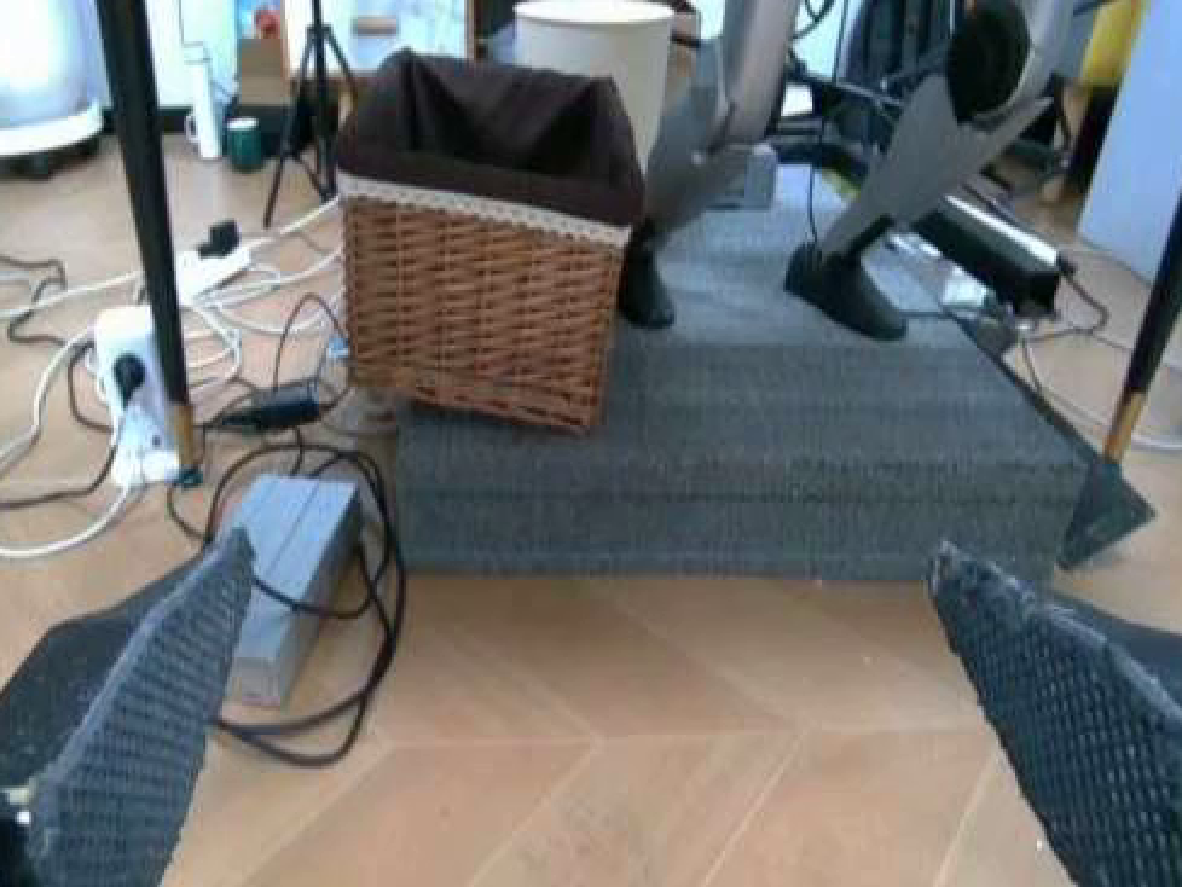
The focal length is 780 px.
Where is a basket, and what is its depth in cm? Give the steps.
Location: (489, 238)
Edge pixels: (344, 218), (621, 260)
Size in the image = √((621 − 344)² + (260 − 218)²) = 280 px
True size ≈ 29.0 cm
Depth = focal length × true size / size in the image = 780 × 29.0 / 280 = 80.8 cm
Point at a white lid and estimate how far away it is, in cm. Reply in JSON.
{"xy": [586, 10], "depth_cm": 119.7}
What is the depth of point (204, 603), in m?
0.104
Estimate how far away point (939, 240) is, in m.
1.338
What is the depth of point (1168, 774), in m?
0.080
